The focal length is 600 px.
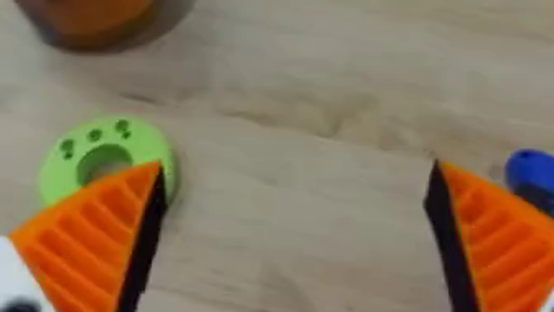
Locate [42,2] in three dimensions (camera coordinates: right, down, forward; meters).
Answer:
(-0.122, -0.080, 0.316)

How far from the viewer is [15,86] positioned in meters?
0.374

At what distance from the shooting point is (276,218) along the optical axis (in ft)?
1.208

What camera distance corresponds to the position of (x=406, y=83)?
0.371 metres

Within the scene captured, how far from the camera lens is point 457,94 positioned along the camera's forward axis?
0.372 m

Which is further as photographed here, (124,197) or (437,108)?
(437,108)

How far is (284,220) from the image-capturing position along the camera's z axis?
1.207ft

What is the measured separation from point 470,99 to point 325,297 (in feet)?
0.494

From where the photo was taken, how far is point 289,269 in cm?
35.8

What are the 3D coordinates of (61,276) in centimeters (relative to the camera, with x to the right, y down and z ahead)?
(-4.7, 2.6, 13.2)

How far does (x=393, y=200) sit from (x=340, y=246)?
0.045 metres

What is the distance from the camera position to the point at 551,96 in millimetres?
371

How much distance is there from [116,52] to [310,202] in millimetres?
150

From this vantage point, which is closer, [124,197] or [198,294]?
[124,197]

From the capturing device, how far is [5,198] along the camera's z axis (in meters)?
0.362

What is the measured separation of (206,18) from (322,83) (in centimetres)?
8.0

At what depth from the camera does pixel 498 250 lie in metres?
0.136

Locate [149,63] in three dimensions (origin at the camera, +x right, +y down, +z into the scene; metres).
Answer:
(-0.078, -0.057, 0.371)

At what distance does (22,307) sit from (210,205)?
0.249 meters

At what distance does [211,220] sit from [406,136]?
13.2cm

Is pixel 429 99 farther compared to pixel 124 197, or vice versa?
pixel 429 99
